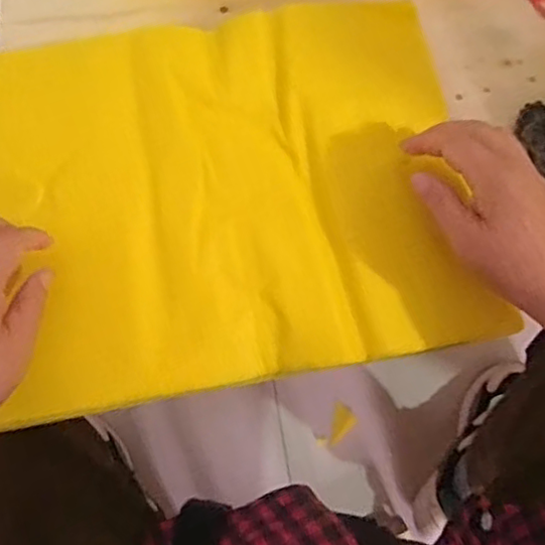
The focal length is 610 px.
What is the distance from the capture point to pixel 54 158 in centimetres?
41.5

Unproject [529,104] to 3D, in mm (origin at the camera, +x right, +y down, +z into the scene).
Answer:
(230, -155, 548)

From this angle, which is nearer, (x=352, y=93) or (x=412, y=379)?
(x=352, y=93)

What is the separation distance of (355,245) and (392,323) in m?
0.06

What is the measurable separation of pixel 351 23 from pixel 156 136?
7.08 inches

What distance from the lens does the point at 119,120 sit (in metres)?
0.43

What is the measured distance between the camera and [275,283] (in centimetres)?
40.8

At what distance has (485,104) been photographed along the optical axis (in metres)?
0.54

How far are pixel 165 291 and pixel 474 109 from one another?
0.33 m

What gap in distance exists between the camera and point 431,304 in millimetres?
405

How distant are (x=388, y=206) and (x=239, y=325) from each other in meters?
0.13

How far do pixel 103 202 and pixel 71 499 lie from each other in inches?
8.22

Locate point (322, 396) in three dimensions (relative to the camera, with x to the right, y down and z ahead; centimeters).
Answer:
(6.6, 16.3, 87.5)

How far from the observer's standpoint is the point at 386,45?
0.46 m

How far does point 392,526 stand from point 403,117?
0.58 meters

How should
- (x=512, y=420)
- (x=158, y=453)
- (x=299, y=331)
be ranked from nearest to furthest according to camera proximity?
(x=299, y=331) → (x=512, y=420) → (x=158, y=453)

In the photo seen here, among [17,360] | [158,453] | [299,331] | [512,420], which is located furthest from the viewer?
[158,453]

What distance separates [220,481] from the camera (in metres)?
0.83

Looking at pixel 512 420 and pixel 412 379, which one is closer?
pixel 512 420

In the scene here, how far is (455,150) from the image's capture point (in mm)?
375

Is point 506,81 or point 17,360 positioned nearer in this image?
point 17,360

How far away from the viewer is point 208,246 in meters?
0.41

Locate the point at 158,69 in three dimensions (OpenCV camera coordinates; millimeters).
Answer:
(-87, -156, 439)
